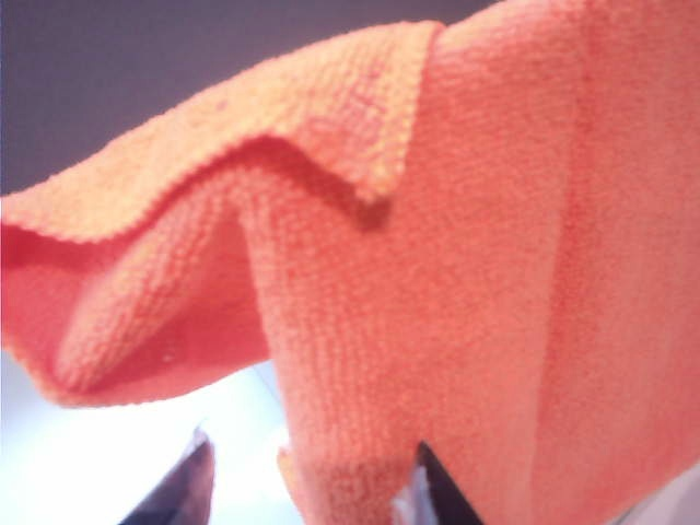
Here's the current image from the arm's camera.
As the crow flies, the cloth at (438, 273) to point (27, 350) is 0.070 m.
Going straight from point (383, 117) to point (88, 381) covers 0.063 m.
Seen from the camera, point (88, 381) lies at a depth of 0.079 m.
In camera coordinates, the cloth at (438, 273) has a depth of 0.094 m.
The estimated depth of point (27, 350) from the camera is 0.078 m.
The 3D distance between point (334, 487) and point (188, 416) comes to 0.216 m.
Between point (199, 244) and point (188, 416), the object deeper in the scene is point (188, 416).
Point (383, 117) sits 0.081 m from the camera.
